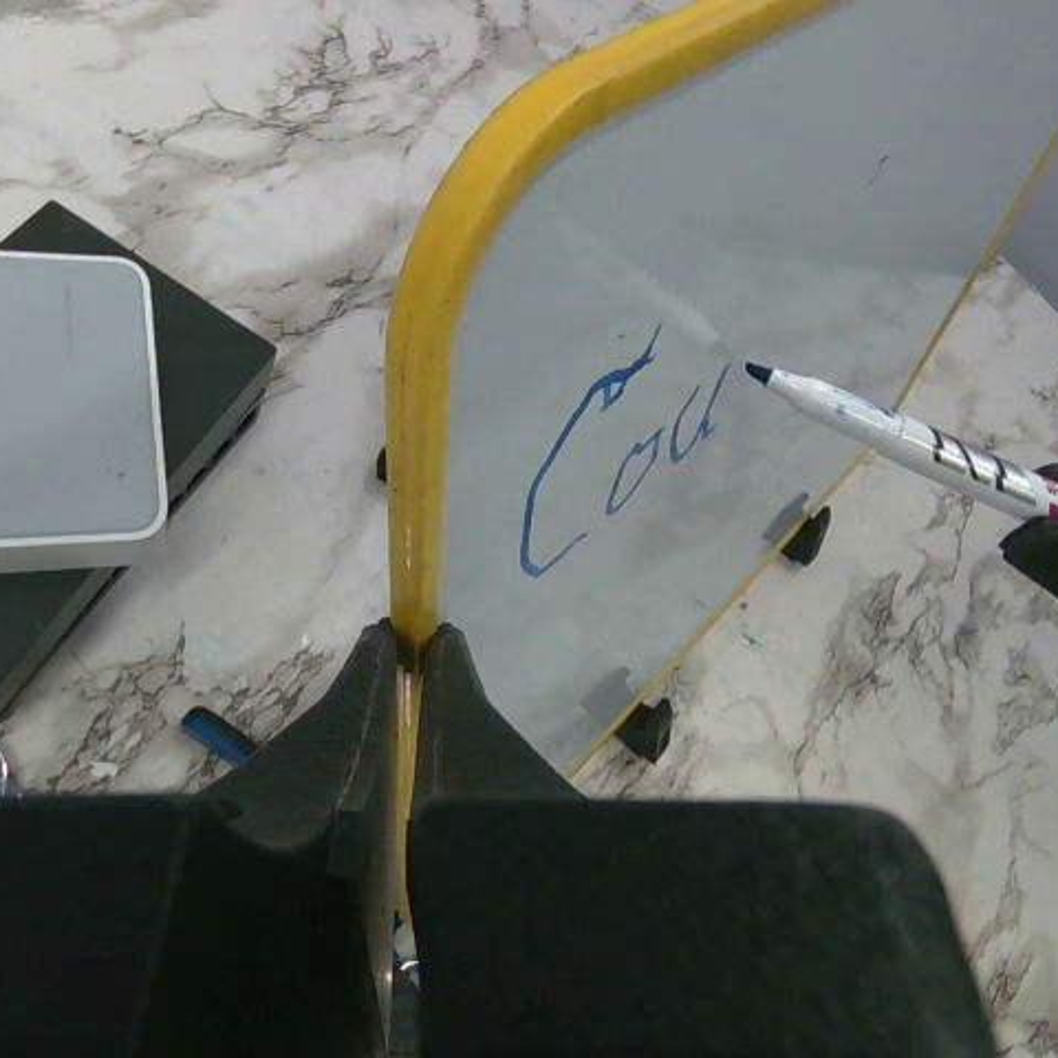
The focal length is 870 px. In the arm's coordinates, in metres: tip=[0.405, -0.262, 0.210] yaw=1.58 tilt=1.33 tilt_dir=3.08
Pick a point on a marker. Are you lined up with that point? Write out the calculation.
Marker: at (893, 435)
Where the gripper would land if lowered vertically: (417, 649)
Error right in the image ≈ 0.095 m
Error up in the image ≈ 0.050 m
Image right, in the arm's axes = (cos(yaw), sin(yaw)) = (cos(1.58), sin(1.58)) = (-0.009, 1.000)
Image up, in the arm's axes = (-sin(yaw), cos(yaw)) = (-1.000, -0.009)
Move = error right · image right + error up · image up = 0.095 · (-0.009, 1.000) + 0.050 · (-1.000, -0.009) = (-0.051, 0.095) m
New position = tip + move = (0.405, -0.262) + (-0.051, 0.095) = (0.354, -0.167) m
Length of the move = √((-0.051)² + 0.095²) = 0.108 m
Lined up (within 0.02 m)? 0.108 ≥ 0.02, so no
